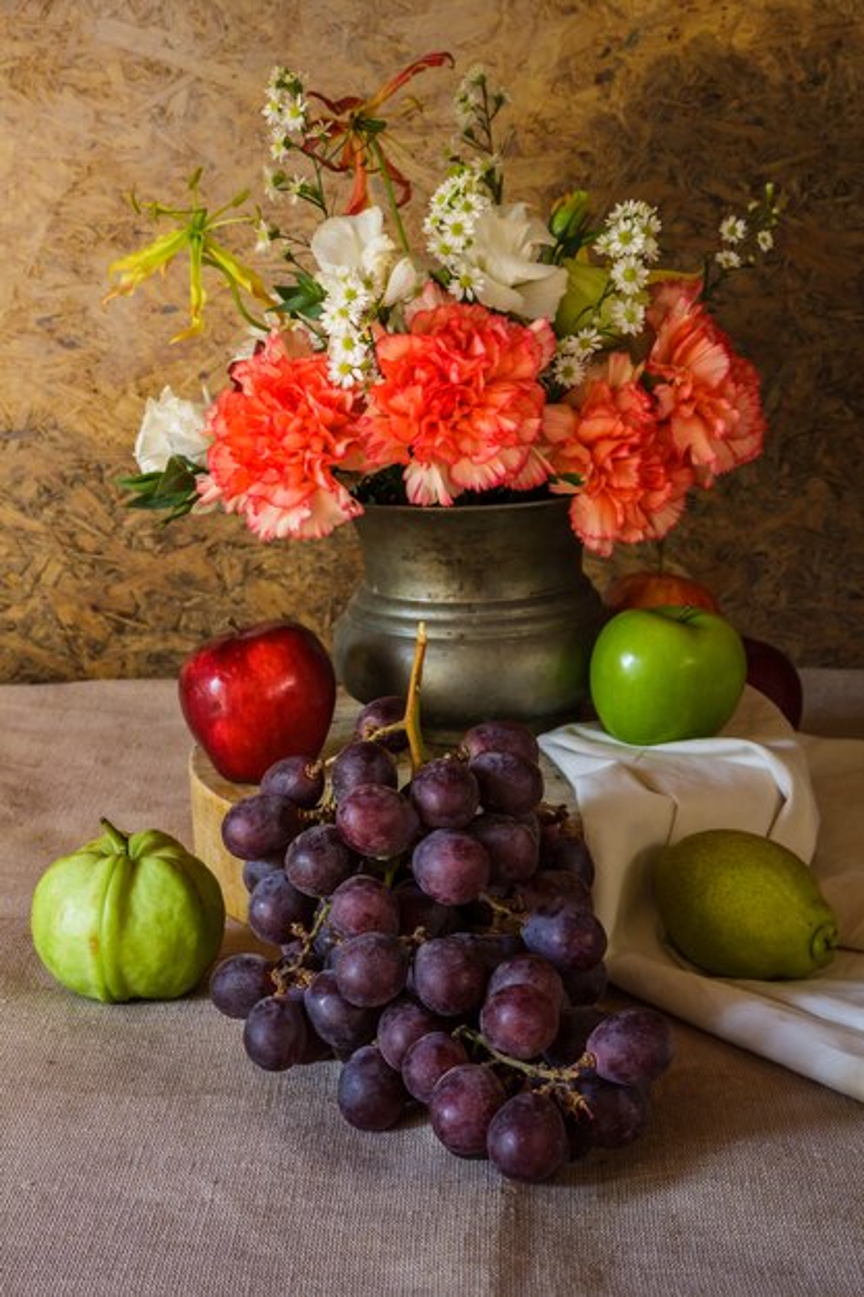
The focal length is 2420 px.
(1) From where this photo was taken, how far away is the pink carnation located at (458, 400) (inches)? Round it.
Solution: 40
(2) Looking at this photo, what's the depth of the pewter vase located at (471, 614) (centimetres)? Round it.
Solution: 111
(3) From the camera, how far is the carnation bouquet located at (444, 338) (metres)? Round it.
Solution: 1.03
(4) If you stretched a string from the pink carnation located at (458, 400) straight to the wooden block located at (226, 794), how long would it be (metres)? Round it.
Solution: 0.21
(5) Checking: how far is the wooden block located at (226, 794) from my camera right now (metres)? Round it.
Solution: 1.10
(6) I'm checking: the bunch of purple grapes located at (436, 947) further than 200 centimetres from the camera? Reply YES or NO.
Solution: NO.
